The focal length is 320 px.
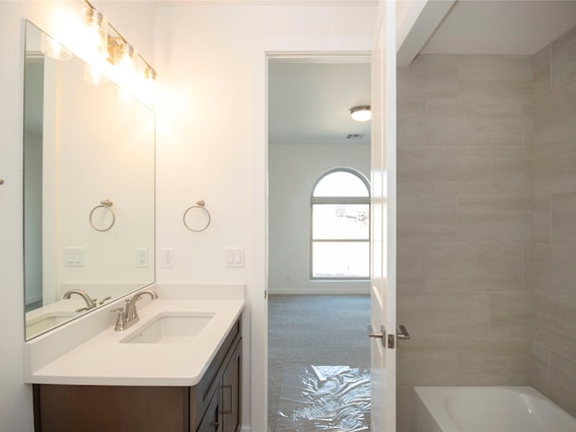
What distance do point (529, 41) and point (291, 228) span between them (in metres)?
4.52

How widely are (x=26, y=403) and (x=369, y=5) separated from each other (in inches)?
95.0

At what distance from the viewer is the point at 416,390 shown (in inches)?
70.4

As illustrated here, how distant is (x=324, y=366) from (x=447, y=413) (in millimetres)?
1390

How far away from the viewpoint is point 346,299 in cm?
539

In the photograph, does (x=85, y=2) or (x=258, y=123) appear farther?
(x=258, y=123)

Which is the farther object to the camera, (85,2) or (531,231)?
(531,231)

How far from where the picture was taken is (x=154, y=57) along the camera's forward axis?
1910 mm

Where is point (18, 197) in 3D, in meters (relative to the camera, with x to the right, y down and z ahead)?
(-0.88, -0.06, 1.07)

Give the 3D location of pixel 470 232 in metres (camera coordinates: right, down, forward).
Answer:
(1.06, 0.10, 1.80)

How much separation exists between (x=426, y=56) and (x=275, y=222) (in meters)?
4.26

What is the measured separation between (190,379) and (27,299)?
61 cm

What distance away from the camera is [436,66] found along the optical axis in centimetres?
180

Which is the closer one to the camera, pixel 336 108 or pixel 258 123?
pixel 258 123

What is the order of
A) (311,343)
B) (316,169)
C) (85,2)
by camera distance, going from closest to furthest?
(85,2)
(311,343)
(316,169)

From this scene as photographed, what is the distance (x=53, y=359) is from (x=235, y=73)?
1.65 metres

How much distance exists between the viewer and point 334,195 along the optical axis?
588 centimetres

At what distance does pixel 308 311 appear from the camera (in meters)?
4.68

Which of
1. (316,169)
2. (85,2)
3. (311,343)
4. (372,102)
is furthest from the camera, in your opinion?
(316,169)

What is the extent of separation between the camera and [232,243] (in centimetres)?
192

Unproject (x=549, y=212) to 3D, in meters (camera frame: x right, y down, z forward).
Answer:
(1.41, -0.02, 1.65)

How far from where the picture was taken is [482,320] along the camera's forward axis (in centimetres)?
181

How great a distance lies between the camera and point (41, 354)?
1.11 metres
